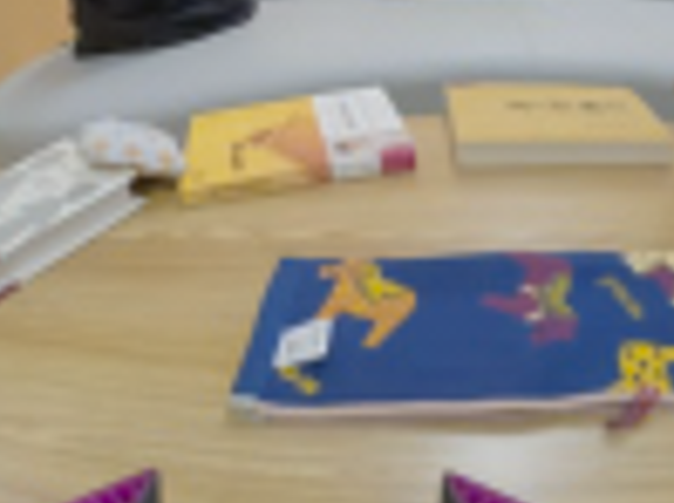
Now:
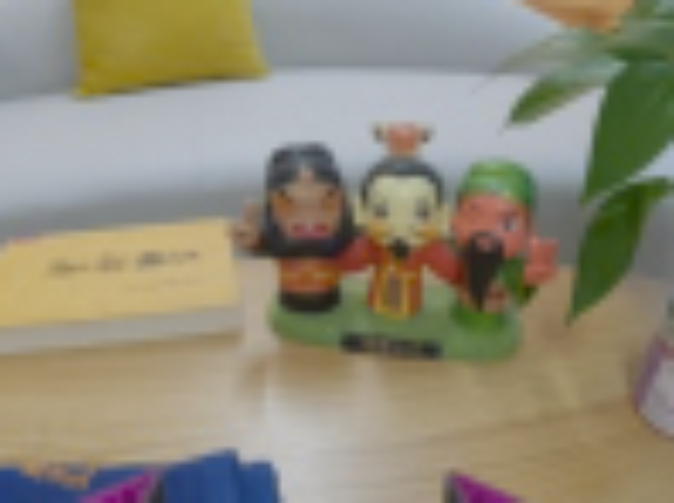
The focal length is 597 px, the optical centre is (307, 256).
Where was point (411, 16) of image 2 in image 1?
out of view
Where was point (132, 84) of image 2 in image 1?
out of view
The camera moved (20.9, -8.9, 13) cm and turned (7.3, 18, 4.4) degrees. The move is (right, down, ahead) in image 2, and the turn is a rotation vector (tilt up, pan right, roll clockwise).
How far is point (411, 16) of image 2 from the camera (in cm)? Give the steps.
In image 1: out of view, so can't triangulate
Depth by eye ~ 130.9 cm
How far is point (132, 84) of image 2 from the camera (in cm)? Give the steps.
In image 1: out of view, so can't triangulate
Depth by eye ~ 117.3 cm
